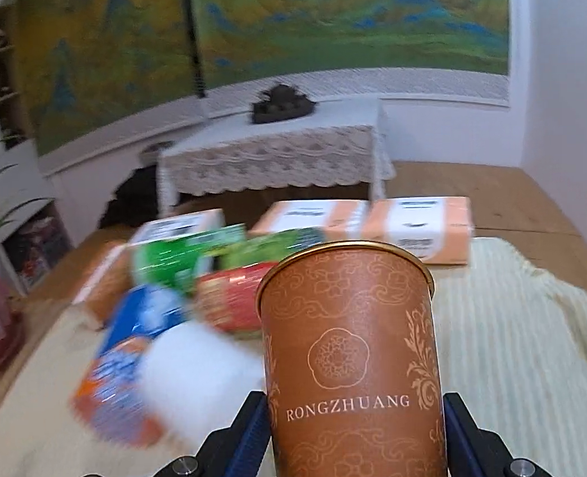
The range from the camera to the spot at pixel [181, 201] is 1281 mm.
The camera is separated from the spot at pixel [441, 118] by 1485 mm.
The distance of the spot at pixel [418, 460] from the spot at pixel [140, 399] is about 187 mm.
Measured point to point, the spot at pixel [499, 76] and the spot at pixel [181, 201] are 1483 mm apart.
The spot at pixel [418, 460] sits 76 mm from the camera.
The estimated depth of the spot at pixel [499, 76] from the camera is 1295 mm.
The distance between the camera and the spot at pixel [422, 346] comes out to 100 mm.
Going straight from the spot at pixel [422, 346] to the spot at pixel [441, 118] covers 1648 mm.
